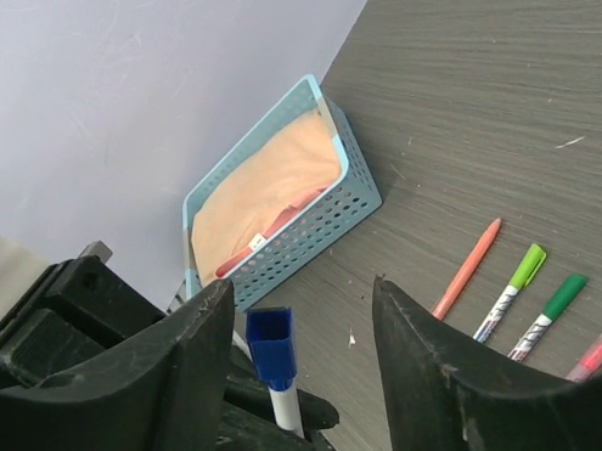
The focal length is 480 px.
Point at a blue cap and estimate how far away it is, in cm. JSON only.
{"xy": [270, 327], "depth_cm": 14.1}
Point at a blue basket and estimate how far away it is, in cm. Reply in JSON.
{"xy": [352, 198], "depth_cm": 54.3}
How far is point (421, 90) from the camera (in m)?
0.59
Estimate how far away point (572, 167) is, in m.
0.42
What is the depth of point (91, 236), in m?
0.73
